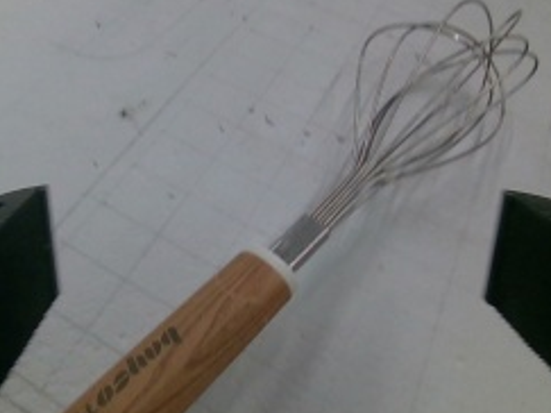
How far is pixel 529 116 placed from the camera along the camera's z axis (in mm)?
239

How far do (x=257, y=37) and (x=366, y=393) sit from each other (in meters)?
0.164

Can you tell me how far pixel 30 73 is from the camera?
0.196 m

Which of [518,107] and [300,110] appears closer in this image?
[300,110]

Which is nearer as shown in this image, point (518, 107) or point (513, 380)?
point (513, 380)

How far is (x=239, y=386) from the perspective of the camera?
0.479ft

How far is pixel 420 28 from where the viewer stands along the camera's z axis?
0.263m

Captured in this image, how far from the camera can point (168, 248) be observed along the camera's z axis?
0.542 ft

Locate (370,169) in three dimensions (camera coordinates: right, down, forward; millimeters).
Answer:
(38, -15, 202)

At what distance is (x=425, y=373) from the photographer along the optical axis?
0.160 m

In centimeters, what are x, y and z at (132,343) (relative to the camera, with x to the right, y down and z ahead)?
(-4.3, 4.1, 14.6)

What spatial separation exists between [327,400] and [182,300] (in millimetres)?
53

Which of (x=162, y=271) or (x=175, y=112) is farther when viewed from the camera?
(x=175, y=112)

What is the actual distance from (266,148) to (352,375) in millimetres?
90

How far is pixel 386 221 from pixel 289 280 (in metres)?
0.061

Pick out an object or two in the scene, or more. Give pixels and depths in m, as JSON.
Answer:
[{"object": "handle", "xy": [196, 348], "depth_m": 0.127}]

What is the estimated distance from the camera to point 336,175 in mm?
197

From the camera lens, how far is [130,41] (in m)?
0.218
